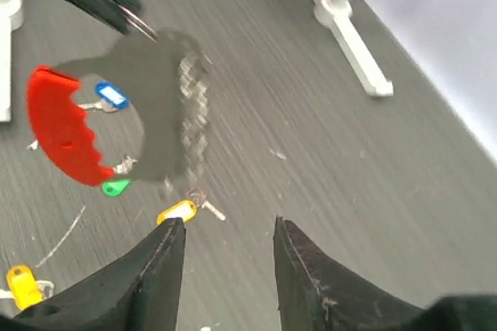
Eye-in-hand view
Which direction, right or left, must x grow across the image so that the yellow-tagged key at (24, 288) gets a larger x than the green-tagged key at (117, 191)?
Left
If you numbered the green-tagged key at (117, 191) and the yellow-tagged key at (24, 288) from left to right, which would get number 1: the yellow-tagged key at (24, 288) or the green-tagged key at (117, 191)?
The yellow-tagged key
